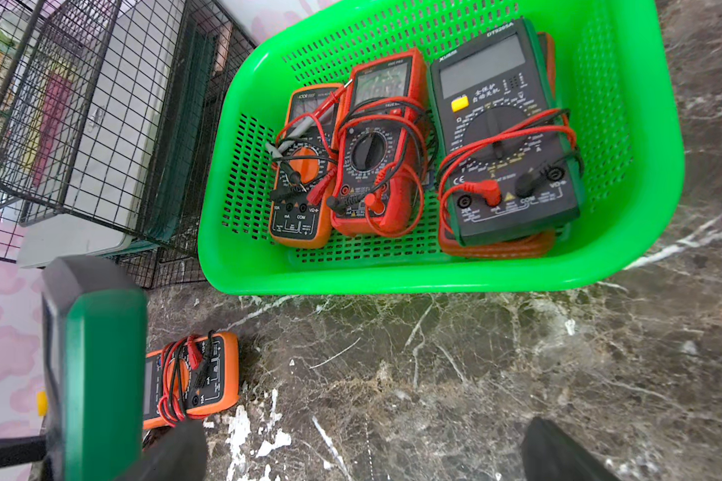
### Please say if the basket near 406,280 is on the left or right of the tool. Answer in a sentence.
With the gripper as reference, the basket near 406,280 sits to the right.

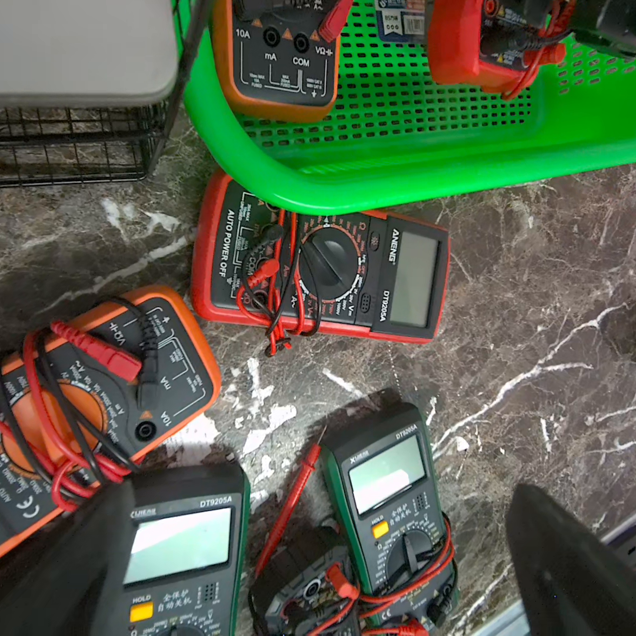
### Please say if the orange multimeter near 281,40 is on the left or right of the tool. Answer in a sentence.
With the gripper as reference, the orange multimeter near 281,40 sits to the left.

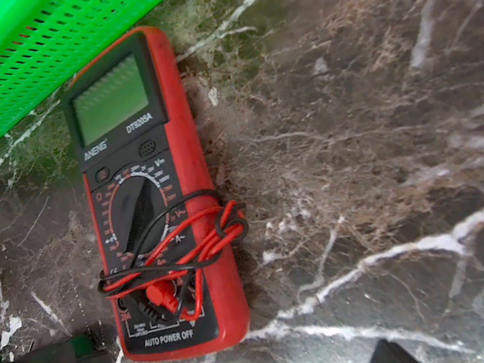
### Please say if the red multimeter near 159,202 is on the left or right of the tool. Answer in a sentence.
With the gripper as reference, the red multimeter near 159,202 sits to the left.

